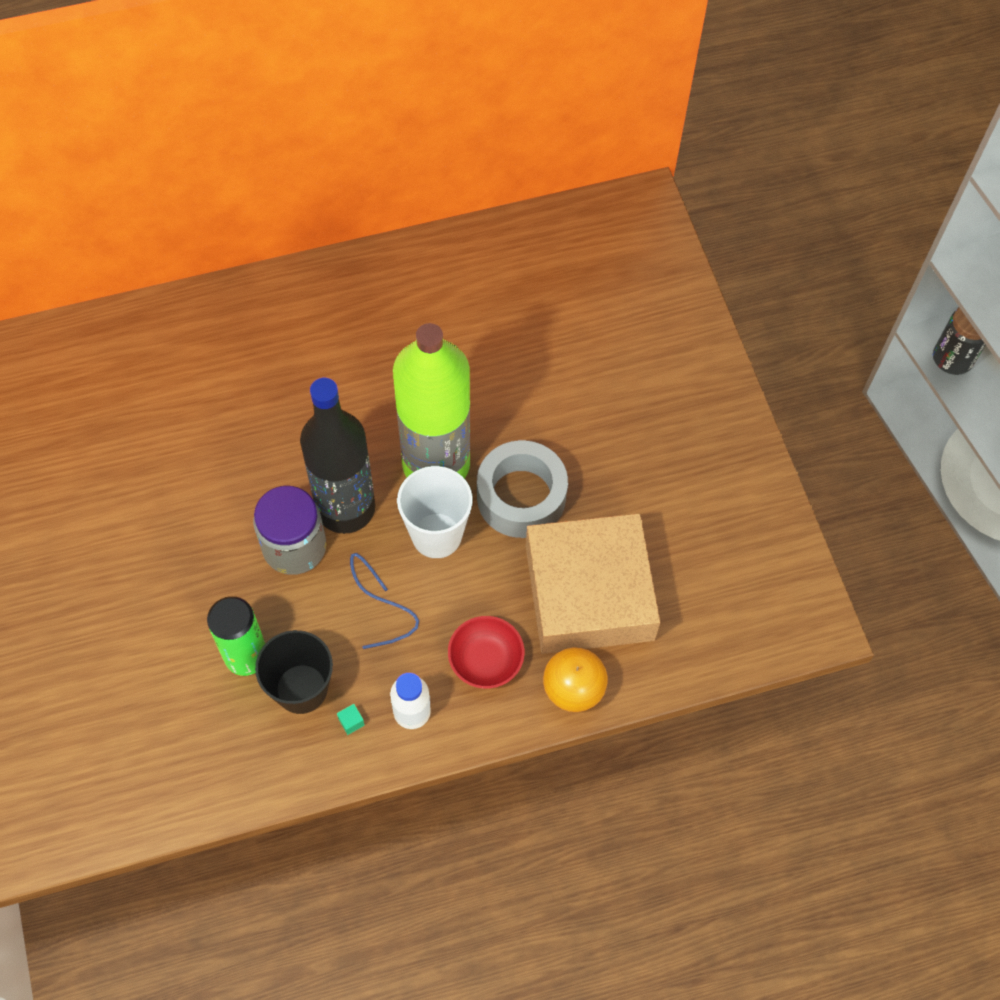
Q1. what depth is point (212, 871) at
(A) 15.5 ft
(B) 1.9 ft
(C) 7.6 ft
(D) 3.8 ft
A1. C

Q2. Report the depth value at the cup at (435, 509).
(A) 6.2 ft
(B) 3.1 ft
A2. A

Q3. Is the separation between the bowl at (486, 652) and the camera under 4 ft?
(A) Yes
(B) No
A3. B

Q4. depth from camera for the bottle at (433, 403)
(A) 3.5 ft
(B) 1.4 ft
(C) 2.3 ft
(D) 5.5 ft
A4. D

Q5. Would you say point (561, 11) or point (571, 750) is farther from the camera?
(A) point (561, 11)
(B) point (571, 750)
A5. B

